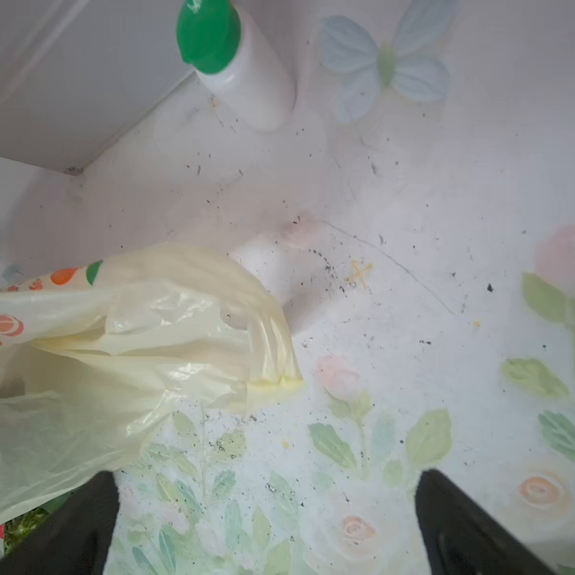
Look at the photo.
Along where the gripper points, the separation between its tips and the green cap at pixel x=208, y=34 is 0.185 meters.
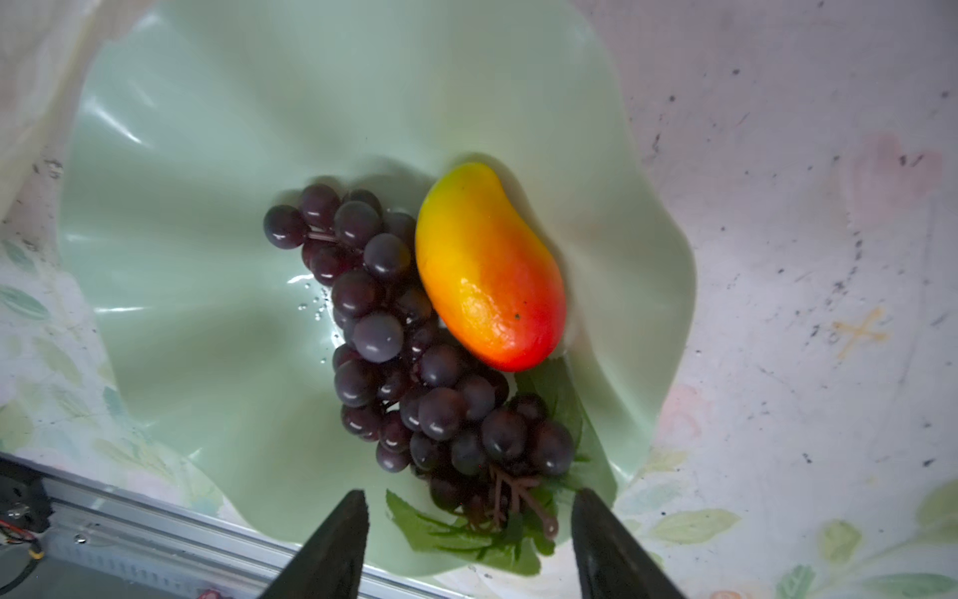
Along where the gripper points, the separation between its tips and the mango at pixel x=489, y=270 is 0.055 meters.
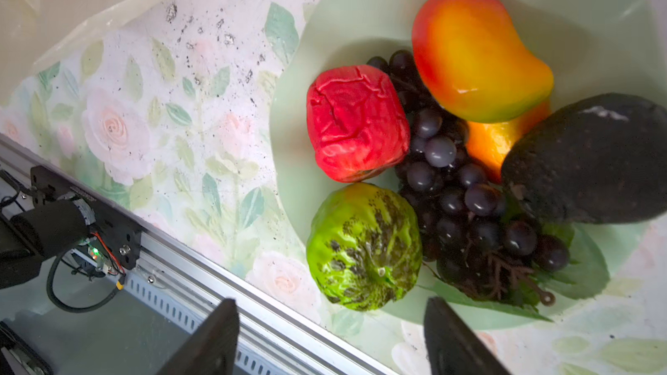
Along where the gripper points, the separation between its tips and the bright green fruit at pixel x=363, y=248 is 0.050 meters.
